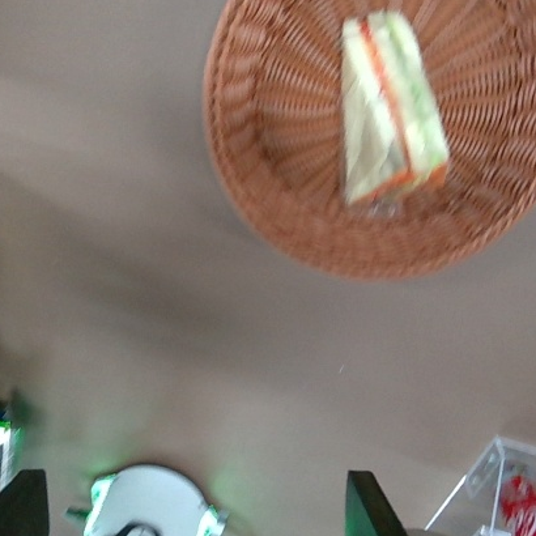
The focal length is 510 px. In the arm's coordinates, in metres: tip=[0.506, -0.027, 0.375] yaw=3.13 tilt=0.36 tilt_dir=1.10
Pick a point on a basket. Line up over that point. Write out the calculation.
Basket: at (263, 190)
Going straight down, the gripper lands at: (285, 194)
Gap right in the image ≈ -0.020 m
Gap up in the image ≈ 0.006 m
Image right, in the arm's axes = (cos(yaw), sin(yaw)) = (cos(3.13), sin(3.13)) = (-1.000, 0.012)
Image up, in the arm's axes = (-sin(yaw), cos(yaw)) = (-0.012, -1.000)
Move = gap right · image right + gap up · image up = -0.020 · (-1.000, 0.012) + 0.006 · (-0.012, -1.000) = (0.020, -0.006) m
New position = tip + move = (0.506, -0.027) + (0.020, -0.006) = (0.526, -0.033) m
Distance to move = √(0.020² + (-0.006)²) = 0.021 m
Lined up already (within 0.02 m)? 0.021 ≥ 0.02, so no
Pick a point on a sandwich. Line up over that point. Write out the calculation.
Sandwich: at (394, 107)
Going straight down, the gripper lands at: (285, 194)
Gap right in the image ≈ 0.079 m
Gap up in the image ≈ 0.086 m
Image right, in the arm's axes = (cos(yaw), sin(yaw)) = (cos(3.13), sin(3.13)) = (-1.000, 0.012)
Image up, in the arm's axes = (-sin(yaw), cos(yaw)) = (-0.012, -1.000)
Move = gap right · image right + gap up · image up = 0.079 · (-1.000, 0.012) + 0.086 · (-0.012, -1.000) = (-0.080, -0.085) m
New position = tip + move = (0.506, -0.027) + (-0.080, -0.085) = (0.426, -0.112) m
Distance to move = √((-0.080)² + (-0.085)²) = 0.117 m
Lined up already (within 0.02 m)? 0.117 ≥ 0.02, so no
